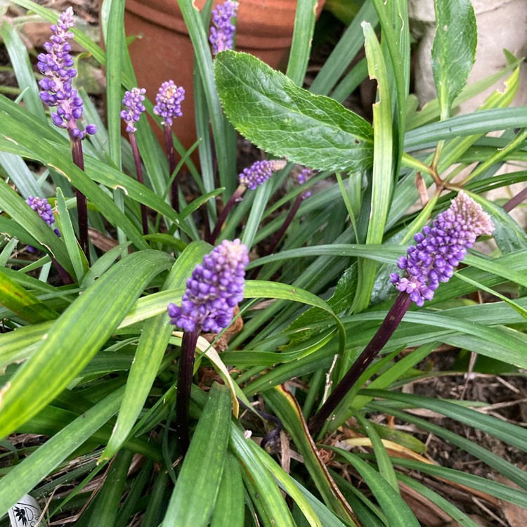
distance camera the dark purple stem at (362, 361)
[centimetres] 37.4 cm
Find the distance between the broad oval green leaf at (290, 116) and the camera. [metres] 0.409 m
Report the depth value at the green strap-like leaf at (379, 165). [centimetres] 41.0 cm
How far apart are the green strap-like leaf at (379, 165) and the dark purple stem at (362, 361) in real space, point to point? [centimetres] 11.4 cm
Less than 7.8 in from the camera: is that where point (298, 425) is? No
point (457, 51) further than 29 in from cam No
